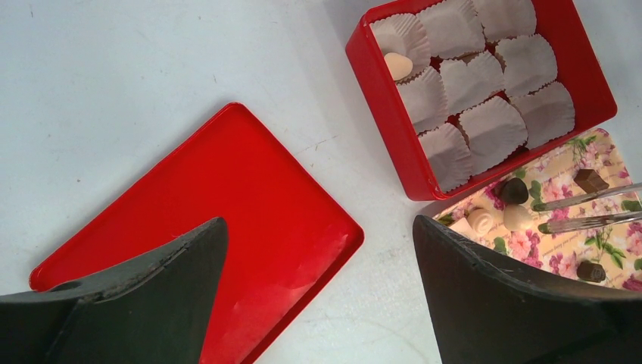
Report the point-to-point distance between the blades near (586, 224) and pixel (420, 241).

39.6 cm

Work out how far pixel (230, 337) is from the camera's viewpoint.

31.9 cm

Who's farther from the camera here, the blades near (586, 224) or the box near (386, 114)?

the blades

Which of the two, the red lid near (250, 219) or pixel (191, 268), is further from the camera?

the red lid near (250, 219)

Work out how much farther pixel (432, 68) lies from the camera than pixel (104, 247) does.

6.2 cm

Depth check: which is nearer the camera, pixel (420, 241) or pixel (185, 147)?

pixel (420, 241)

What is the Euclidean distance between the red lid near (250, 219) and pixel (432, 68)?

25.9 cm

